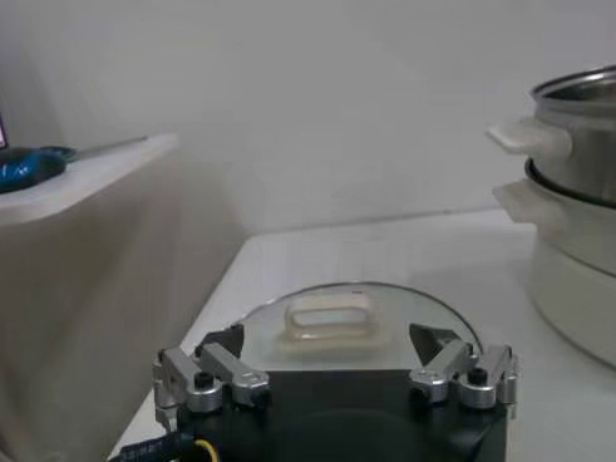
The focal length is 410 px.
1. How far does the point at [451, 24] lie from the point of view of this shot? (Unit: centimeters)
The point at [451, 24] sits about 59.9 centimeters away.
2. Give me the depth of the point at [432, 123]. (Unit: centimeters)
Looks like 65.5 centimeters.
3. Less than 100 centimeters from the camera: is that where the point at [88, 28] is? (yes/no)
Yes
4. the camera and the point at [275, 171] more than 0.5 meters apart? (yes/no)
Yes
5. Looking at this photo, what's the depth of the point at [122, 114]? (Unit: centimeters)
Approximately 71.1 centimeters.
